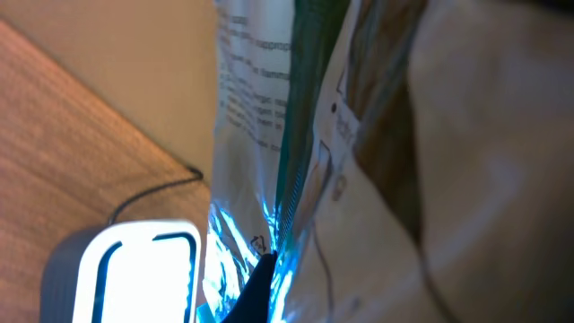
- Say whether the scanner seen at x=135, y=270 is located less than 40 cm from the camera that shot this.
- Yes.
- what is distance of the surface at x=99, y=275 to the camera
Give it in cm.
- About 16.9 cm.
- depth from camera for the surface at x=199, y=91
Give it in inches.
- About 10.4 in.
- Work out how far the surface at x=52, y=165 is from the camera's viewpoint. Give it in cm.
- About 23.5 cm.
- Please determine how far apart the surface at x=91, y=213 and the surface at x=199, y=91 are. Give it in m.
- About 0.141 m.
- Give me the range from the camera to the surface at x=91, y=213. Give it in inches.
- About 9.8 in.
